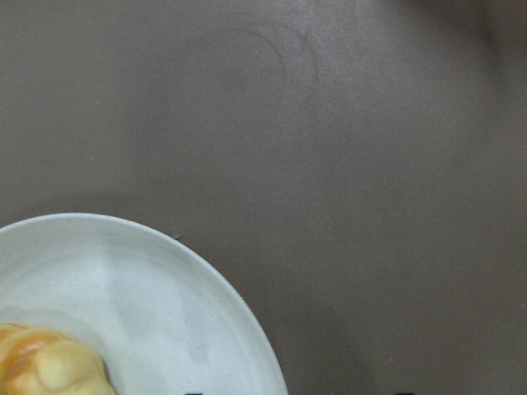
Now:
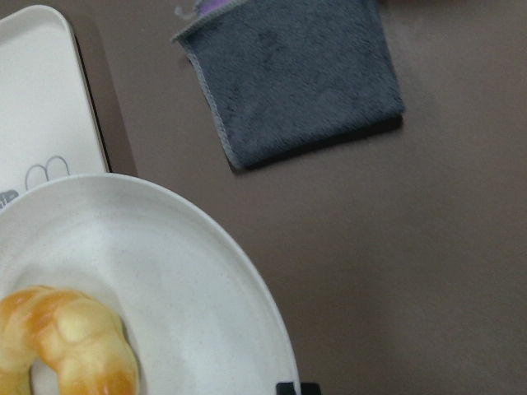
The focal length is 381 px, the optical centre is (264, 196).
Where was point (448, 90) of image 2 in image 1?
out of view
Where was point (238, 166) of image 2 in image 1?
out of view
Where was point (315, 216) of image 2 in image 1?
out of view
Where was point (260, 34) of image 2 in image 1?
out of view
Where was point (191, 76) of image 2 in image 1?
out of view
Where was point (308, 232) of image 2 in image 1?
out of view
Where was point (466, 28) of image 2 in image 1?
out of view
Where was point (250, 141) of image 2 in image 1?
out of view
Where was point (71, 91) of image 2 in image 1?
out of view
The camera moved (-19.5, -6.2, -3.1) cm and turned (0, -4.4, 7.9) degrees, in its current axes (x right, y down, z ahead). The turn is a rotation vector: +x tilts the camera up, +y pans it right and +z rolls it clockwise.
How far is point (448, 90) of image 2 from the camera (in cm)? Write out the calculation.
Match in image 1: out of view, so can't triangulate
Depth by eye ≈ 24.9 cm
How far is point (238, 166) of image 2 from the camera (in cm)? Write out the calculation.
Match in image 1: out of view, so can't triangulate
Depth by eye ≈ 26.9 cm
